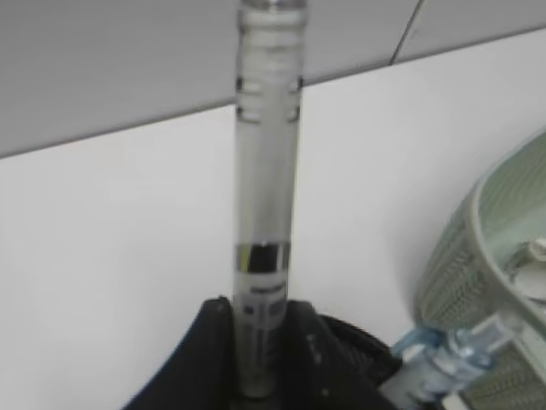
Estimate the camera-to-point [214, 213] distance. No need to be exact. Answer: 27 centimetres
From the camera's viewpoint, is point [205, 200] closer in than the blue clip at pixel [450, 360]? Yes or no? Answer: No
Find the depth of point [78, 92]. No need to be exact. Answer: 25 centimetres
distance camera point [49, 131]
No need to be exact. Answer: 27 centimetres
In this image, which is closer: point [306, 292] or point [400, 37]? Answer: Point [306, 292]
